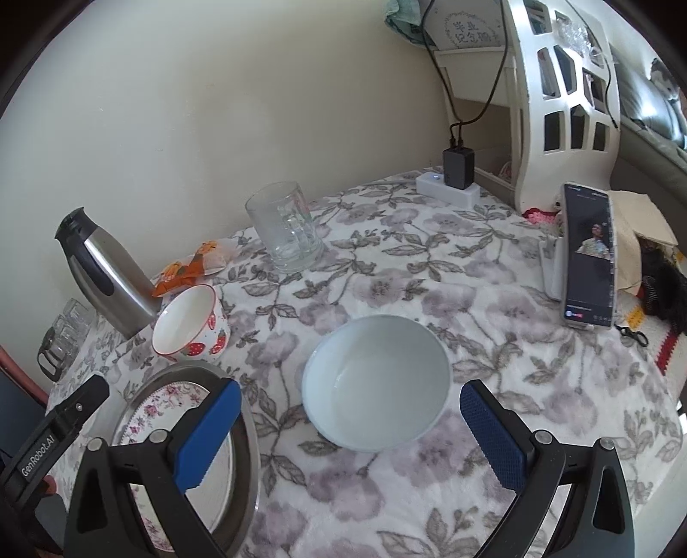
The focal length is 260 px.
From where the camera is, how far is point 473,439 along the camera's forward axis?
180mm

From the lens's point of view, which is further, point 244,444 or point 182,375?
point 182,375

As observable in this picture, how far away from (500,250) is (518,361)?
168mm

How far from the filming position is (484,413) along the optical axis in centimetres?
8.1

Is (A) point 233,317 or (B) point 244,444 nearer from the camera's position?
(B) point 244,444

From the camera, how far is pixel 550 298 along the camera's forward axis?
0.792 feet

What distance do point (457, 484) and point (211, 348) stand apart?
0.293 meters

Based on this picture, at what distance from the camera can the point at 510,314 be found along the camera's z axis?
0.245 m

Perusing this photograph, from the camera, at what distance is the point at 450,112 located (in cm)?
44.9

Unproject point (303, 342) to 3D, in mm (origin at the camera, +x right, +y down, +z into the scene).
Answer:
(-50, 45, 291)

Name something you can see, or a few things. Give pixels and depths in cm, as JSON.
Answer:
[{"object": "black charger", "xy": [448, 182], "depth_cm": 38.9}, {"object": "plain white round bowl", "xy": [375, 381], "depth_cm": 21.8}]

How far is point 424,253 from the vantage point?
339mm

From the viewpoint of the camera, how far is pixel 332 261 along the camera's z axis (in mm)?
372

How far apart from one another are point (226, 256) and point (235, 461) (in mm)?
371

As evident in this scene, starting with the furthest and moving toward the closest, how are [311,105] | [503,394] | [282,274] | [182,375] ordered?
[311,105]
[282,274]
[182,375]
[503,394]

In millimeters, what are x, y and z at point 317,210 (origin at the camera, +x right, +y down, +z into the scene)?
(-62, -182, 497)

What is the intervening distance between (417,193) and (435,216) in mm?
92

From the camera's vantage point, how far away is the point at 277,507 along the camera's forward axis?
0.174 metres
